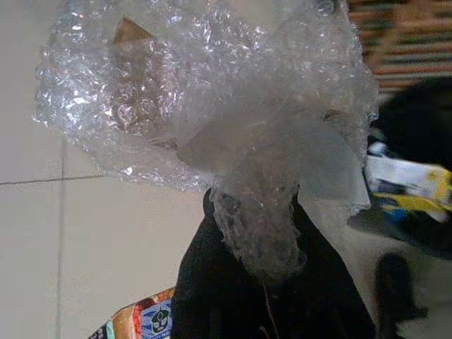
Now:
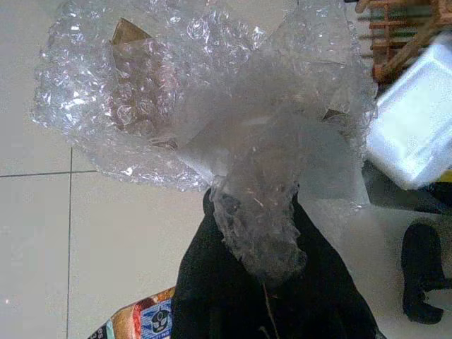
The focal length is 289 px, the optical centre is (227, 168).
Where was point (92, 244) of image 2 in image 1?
[83, 248]
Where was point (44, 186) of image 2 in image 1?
[36, 193]
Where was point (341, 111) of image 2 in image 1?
moved
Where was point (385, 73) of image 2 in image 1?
hidden
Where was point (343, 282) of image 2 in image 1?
on the gripper
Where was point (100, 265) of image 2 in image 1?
[91, 269]
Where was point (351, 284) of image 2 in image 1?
on the gripper
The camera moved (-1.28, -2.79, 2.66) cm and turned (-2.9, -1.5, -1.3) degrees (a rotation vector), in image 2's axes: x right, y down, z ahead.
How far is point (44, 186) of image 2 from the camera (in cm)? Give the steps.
Same point in image 1: (36, 193)
Lens distortion: small
With the camera's turn undone = (36, 193) rotated by (2.9, 1.5, 1.3) degrees = (47, 174)
Parallax in y = 174 − 186 = -12 px
Pixels from centre = 174 − 168 = 6 px
Depth = (focal length × move down − pixels from centre × move ahead) / parallax = (289 × (-2.79) − 6 × 2.66) / (-12) = (-806.31 − 15.96) / (-12) = -822.27 / (-12) = 68.5 cm
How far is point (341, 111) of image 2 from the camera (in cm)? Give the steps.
Same point in image 1: it moved, so can't triangulate
Estimated depth ≈ 10.9 cm
